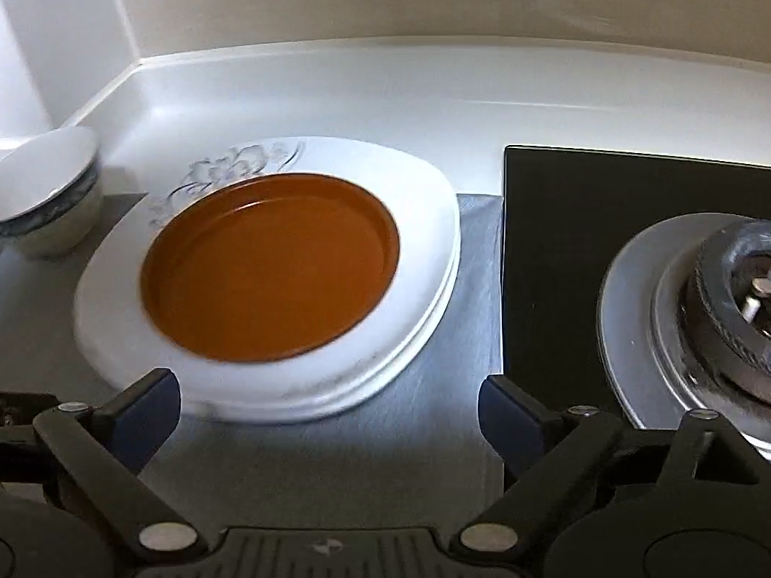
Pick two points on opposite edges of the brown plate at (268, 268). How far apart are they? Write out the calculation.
Real size ~ 14.6 cm
Edge pixels: (145, 309), (395, 226)
Size in the image = sqrt((395 - 145)**2 + (309 - 226)**2) = 263 px
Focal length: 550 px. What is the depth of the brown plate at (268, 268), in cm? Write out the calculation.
Depth = focal length * real size / size in the image = 550 * 14.6 / 263 = 30.5 cm
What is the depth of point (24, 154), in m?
0.397
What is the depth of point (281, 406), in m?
0.221
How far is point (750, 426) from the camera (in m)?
0.181
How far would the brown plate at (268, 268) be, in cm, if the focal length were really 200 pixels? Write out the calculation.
Depth = focal length * real size / size in the image = 200 * 14.6 / 263 = 11.1 cm
